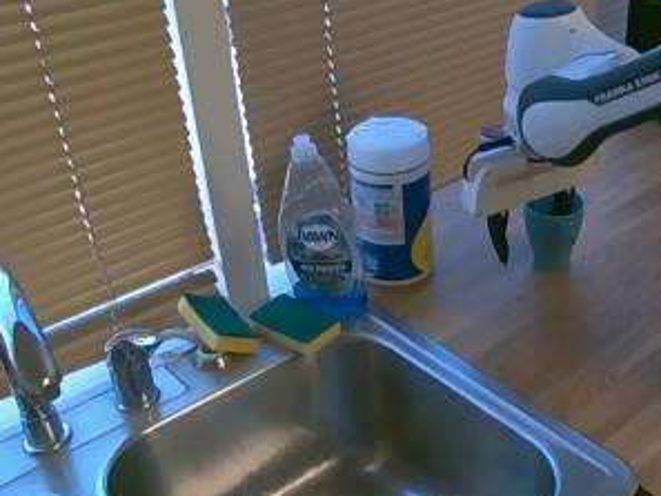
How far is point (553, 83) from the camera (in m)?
0.915
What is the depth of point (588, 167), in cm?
115.8
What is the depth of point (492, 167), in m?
1.070
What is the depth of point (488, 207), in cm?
110.1
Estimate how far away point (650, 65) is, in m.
0.840
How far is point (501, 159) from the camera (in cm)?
107.4
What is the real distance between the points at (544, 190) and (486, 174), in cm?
10.2
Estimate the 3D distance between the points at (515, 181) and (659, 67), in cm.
30.6
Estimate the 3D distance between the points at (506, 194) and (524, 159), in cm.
5.1
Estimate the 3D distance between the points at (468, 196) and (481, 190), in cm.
2.4
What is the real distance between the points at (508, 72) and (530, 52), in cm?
4.8
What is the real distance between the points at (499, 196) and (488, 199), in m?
0.016
